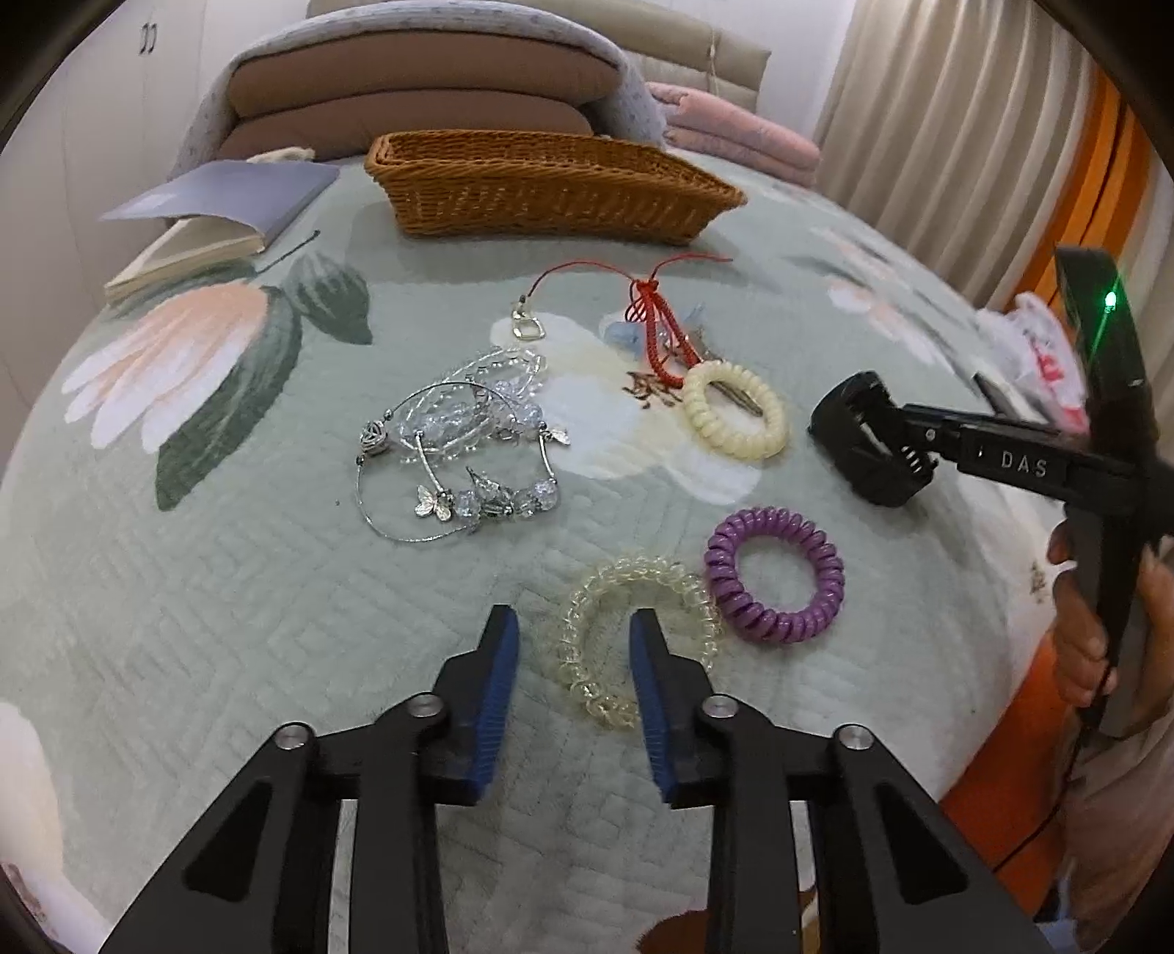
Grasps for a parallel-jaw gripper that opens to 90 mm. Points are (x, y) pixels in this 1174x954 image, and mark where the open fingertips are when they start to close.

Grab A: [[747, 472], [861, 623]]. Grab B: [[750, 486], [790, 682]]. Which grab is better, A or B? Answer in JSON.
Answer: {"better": "B", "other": "slips"}

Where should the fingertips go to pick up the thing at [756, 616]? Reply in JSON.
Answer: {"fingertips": [[706, 497], [842, 651]]}

